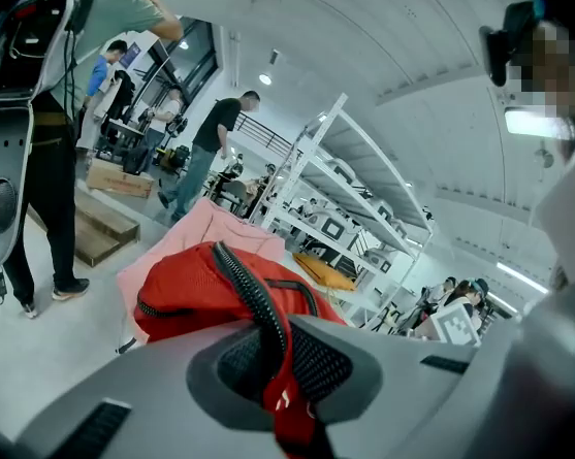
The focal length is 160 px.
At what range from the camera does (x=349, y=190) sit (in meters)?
1.093

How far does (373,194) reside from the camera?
1.876 metres

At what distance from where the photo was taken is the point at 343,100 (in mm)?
893

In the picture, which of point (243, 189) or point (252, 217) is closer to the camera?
point (252, 217)

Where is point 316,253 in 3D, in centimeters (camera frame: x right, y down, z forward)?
(40.0, 32.6, 211.5)

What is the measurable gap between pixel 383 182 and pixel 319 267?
3.647 feet

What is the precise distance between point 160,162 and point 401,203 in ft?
19.176

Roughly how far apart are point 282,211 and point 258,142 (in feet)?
20.021

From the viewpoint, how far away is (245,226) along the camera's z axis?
93.4 centimetres

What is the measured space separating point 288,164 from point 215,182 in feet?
6.502

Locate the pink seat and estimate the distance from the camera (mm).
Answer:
(209, 221), 885 mm

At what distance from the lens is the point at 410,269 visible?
5.486 feet

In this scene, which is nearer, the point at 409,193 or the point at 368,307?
the point at 409,193

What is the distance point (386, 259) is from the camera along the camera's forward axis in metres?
1.788

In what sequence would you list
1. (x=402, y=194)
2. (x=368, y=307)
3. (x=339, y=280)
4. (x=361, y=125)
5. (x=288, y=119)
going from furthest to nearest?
1. (x=288, y=119)
2. (x=361, y=125)
3. (x=368, y=307)
4. (x=402, y=194)
5. (x=339, y=280)

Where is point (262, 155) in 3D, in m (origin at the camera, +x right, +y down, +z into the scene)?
(-0.989, -3.084, 6.050)

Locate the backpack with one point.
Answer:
(188, 287)

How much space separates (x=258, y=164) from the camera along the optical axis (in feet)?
19.968

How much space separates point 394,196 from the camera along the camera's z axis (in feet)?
5.142
